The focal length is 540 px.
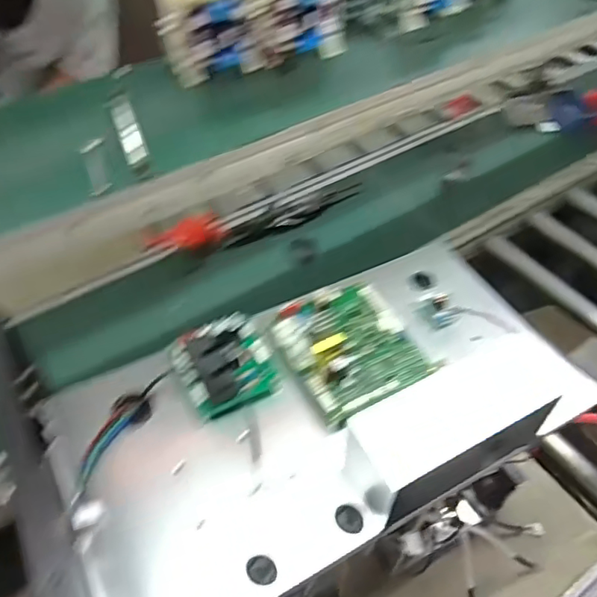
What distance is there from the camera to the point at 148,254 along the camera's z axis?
1.143 meters

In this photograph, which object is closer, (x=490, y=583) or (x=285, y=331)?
(x=285, y=331)

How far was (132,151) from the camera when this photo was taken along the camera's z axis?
29.54 inches

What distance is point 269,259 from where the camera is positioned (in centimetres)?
114.3

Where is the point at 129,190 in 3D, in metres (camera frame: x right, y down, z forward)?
(-0.215, -0.137, 0.715)

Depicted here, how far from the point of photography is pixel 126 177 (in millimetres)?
704

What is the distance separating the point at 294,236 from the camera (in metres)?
1.228

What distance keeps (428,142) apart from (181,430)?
1198mm

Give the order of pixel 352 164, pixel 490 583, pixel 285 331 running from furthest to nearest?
pixel 352 164, pixel 490 583, pixel 285 331

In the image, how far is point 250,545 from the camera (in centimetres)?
47.1

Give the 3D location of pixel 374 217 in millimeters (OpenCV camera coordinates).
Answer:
(174, -181, 1223)

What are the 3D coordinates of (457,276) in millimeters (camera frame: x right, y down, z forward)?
(203, -28, 681)

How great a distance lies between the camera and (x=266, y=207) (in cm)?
128.6

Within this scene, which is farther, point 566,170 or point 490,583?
point 566,170

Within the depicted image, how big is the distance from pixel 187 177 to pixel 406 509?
50.4 cm

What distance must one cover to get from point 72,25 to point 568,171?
4.022ft

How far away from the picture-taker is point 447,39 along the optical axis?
106.5 centimetres

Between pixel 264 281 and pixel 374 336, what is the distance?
0.531m

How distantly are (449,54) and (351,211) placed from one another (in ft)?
1.234

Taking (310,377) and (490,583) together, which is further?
(490,583)

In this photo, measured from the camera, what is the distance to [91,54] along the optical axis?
4.373 ft

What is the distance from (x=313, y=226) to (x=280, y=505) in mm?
844

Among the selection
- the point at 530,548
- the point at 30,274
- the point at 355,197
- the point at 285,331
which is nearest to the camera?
the point at 285,331
